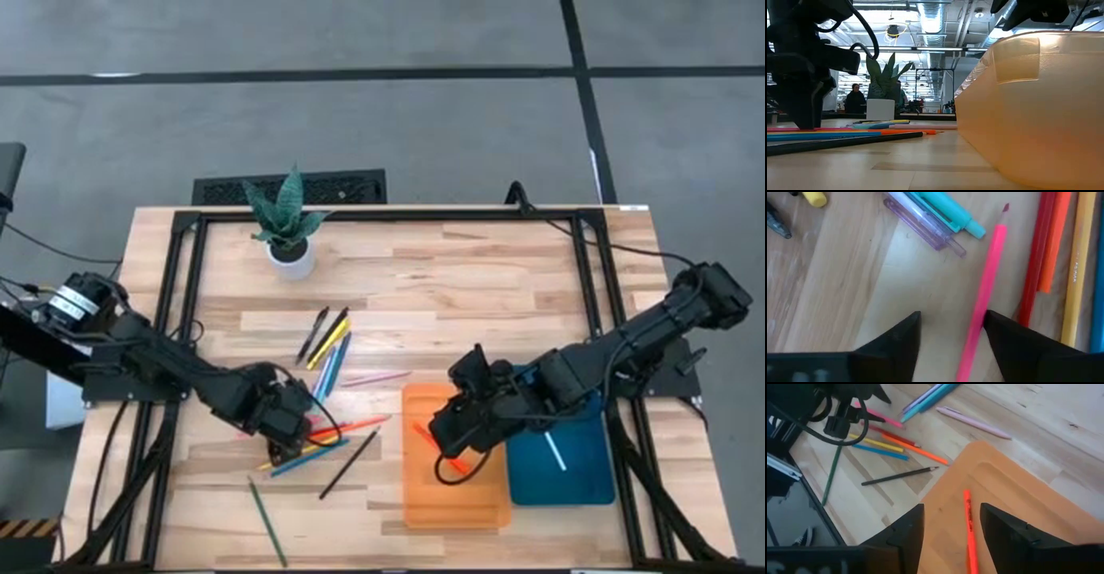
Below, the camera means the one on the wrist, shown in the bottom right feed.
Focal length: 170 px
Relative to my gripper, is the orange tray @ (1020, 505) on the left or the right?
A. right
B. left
A.
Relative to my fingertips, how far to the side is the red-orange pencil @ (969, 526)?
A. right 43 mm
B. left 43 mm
A.
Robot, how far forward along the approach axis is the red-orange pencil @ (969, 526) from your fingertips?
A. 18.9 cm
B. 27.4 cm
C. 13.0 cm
C.
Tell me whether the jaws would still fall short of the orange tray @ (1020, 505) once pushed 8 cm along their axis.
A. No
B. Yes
B.
